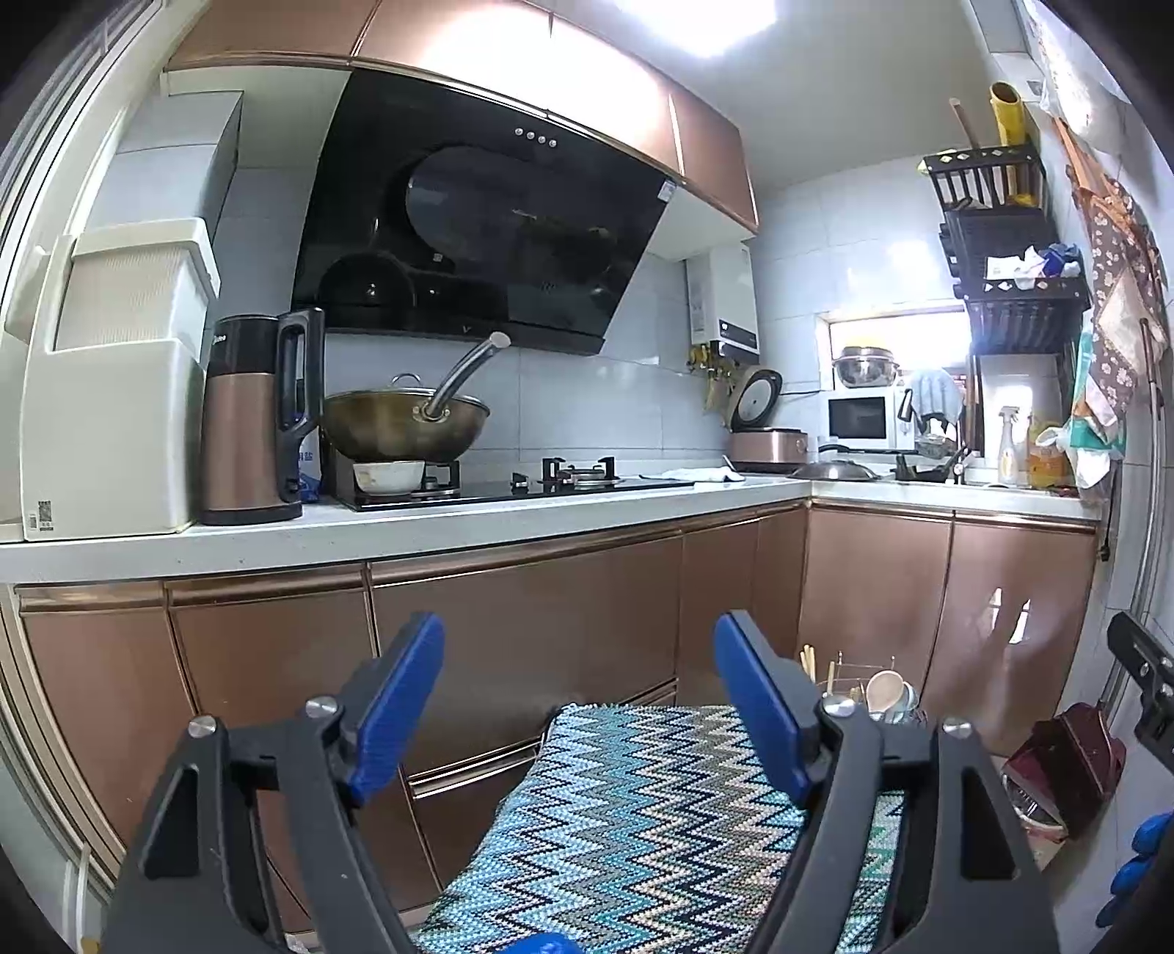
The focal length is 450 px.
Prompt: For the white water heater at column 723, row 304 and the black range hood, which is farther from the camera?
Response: white water heater

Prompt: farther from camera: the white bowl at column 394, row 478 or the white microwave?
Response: white microwave

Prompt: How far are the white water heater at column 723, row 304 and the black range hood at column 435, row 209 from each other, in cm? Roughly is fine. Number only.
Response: 123

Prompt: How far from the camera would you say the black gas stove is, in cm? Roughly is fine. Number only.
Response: 88

